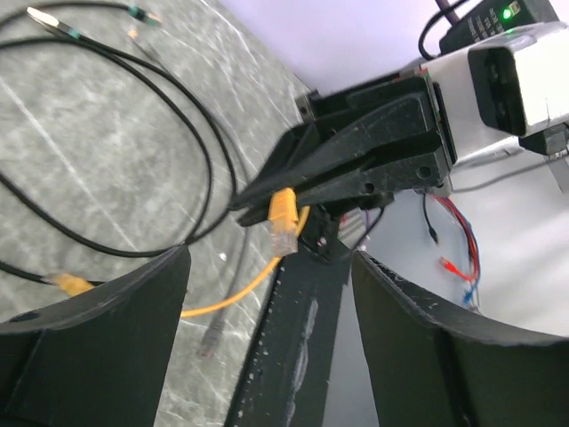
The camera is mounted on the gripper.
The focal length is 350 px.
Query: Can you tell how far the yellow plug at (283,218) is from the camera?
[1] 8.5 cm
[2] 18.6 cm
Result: [2]
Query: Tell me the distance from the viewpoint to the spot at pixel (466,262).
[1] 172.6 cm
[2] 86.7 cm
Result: [2]
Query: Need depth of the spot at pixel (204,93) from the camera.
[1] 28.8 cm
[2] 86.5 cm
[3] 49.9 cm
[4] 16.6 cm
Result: [3]
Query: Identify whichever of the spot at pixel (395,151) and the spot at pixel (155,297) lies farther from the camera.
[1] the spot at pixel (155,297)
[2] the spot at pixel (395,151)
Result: [2]
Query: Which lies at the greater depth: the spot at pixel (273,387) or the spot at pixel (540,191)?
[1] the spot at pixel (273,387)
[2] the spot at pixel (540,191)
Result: [2]
